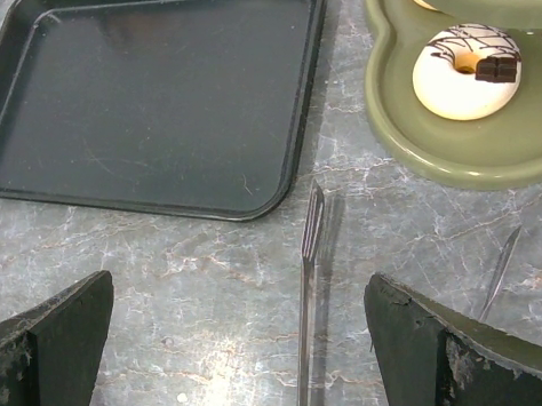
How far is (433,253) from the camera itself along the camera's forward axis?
1.001 ft

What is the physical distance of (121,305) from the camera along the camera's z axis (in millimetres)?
348

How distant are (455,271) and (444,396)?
22.1 cm

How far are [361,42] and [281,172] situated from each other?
12.8cm

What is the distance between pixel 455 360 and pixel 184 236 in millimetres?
287

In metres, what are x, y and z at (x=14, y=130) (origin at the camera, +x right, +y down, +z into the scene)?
(-0.263, -0.074, 0.445)

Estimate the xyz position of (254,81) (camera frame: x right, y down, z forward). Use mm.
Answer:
(-15, -103, 390)

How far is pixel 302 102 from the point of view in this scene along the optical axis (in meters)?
0.345

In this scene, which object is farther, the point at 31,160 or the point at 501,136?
the point at 31,160

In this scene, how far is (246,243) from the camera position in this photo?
0.341 m

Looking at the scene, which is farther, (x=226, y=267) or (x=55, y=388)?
(x=226, y=267)

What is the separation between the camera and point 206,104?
394 mm

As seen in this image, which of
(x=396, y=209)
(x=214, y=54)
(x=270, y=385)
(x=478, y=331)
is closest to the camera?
(x=478, y=331)

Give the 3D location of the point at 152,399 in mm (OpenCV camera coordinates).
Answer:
(-87, 144, 315)

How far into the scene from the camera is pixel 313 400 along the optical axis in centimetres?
29.0

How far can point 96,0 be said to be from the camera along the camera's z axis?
0.470 metres

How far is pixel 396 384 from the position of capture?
12.1 cm

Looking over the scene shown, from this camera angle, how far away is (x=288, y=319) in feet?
1.025

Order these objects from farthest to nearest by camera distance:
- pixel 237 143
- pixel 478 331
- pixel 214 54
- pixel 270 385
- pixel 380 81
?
pixel 214 54 → pixel 237 143 → pixel 380 81 → pixel 270 385 → pixel 478 331

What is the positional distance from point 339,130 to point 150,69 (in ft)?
0.639

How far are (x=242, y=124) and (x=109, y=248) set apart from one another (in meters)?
0.154

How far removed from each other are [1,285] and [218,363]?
0.222 metres

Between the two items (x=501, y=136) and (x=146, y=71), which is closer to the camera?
(x=501, y=136)
